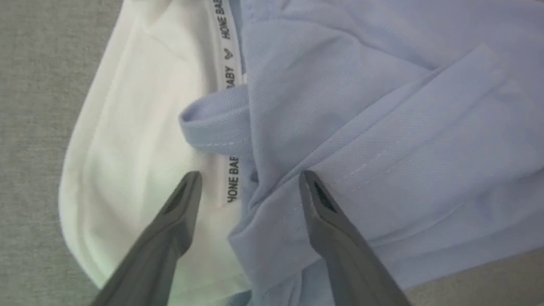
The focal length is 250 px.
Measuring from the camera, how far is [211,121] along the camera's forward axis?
3.88 inches

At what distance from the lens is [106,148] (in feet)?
0.34

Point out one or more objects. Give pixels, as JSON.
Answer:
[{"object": "garment", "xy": [395, 117]}]

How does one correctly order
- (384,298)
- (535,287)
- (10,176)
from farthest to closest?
(535,287) → (10,176) → (384,298)

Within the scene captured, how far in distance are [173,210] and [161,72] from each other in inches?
2.58

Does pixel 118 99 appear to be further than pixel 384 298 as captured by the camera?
Yes

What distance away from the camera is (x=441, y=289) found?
6.42 inches

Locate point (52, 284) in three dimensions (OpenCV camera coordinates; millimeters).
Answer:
(-90, 54, 99)

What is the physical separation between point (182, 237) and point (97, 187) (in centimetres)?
5.1

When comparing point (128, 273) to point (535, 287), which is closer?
point (128, 273)

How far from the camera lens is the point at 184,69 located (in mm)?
110

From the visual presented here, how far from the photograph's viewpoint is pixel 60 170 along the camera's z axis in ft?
0.33

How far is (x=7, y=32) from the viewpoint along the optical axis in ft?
0.33

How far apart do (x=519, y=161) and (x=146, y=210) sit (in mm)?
162

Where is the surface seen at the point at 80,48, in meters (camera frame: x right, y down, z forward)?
(-0.085, -0.046, 0.105)

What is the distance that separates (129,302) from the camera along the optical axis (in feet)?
0.18

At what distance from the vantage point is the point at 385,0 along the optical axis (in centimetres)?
14.7

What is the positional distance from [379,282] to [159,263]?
0.05m
